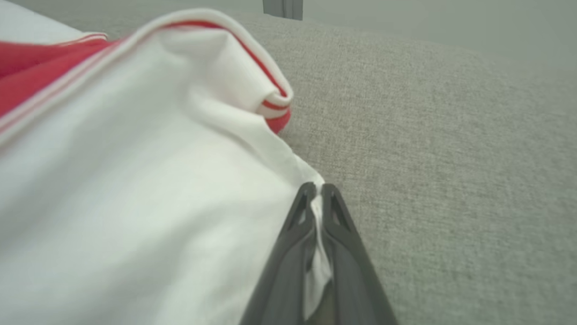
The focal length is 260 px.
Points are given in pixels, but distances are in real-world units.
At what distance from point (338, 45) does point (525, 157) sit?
0.444ft

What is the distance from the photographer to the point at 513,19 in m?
0.39

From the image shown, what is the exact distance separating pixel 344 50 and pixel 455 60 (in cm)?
7.8

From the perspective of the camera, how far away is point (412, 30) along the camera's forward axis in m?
0.45

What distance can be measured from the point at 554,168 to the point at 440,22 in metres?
0.41

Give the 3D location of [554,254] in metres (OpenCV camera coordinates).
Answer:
(0.098, 0.034, 0.087)

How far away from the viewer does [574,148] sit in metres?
0.12

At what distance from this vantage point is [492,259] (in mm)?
87

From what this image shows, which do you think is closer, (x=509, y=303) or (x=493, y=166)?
(x=509, y=303)

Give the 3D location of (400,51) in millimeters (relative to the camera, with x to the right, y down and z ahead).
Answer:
(81, -80, 187)

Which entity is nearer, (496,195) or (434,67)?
(496,195)

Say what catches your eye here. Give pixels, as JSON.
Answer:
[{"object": "red-and-white garment", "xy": [126, 218]}]

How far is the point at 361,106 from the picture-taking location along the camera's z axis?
143 millimetres

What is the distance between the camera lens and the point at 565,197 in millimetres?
102

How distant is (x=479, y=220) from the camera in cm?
9.6

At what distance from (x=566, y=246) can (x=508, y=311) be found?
0.04m

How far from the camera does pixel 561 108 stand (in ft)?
0.47

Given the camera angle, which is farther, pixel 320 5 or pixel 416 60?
pixel 320 5
